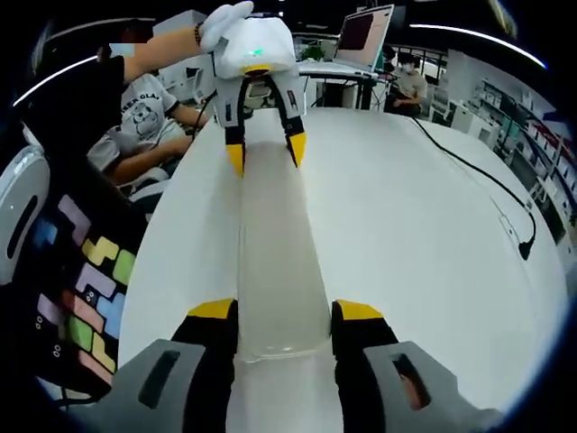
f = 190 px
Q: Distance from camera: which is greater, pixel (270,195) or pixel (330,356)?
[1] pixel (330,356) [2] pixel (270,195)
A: [2]
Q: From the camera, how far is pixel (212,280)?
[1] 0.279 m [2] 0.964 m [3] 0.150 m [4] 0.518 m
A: [3]
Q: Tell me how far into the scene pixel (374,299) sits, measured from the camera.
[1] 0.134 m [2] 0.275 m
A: [1]
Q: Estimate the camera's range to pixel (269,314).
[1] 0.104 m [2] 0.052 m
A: [1]
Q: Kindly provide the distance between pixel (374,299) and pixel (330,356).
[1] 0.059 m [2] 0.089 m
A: [1]
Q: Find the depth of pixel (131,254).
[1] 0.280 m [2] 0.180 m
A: [2]
